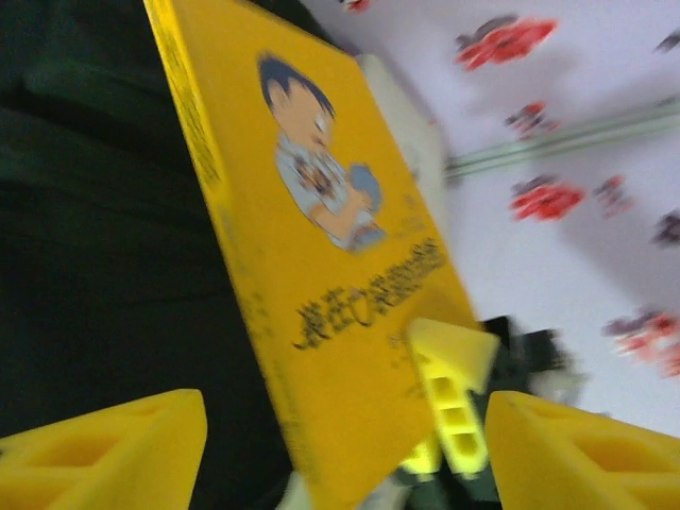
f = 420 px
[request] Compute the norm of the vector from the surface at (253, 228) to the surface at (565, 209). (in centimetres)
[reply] 72.8 cm or so.
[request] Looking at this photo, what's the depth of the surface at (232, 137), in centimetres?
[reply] 14.7 cm from the camera.
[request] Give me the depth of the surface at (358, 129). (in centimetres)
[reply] About 22.0 cm.
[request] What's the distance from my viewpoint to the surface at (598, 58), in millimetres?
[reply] 559 mm or so.
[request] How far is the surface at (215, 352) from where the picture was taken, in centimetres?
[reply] It's 27.8 cm away.
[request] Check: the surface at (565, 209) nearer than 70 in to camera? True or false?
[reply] True
